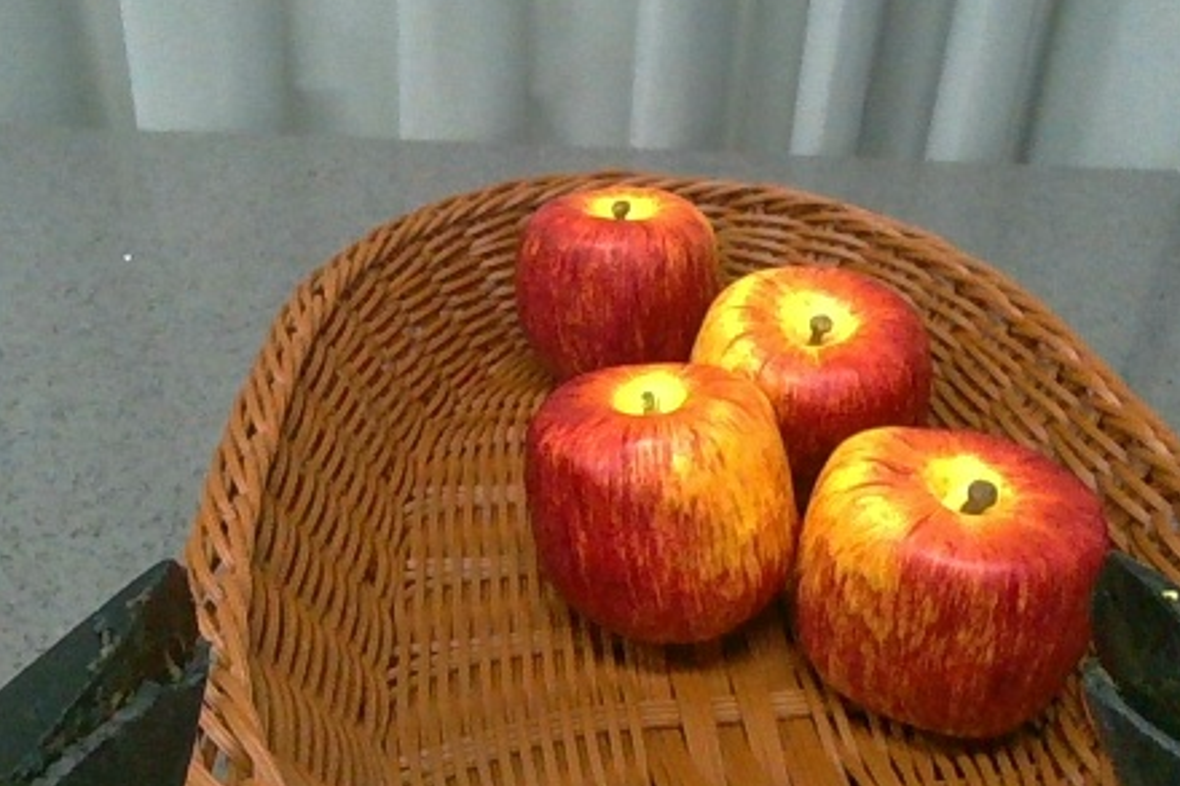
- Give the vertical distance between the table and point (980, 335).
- about 55 mm
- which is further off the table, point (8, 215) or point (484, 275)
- point (484, 275)
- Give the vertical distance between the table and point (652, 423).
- about 77 mm
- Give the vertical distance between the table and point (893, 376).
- about 67 mm
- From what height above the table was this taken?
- about 220 mm
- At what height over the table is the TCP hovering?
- about 151 mm
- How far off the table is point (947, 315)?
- about 54 mm
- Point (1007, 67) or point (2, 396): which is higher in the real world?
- point (1007, 67)
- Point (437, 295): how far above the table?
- about 43 mm
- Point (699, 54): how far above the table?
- about 55 mm
